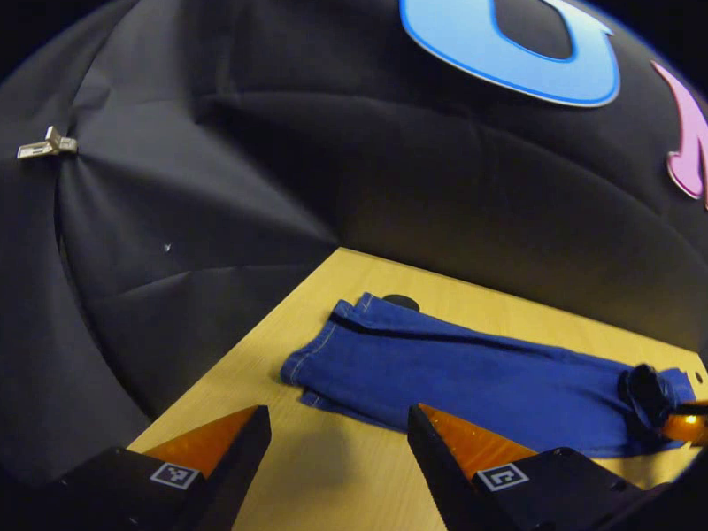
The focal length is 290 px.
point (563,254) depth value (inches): 13.2
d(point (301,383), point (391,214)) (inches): 11.2
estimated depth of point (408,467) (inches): 6.6
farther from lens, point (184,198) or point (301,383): point (184,198)
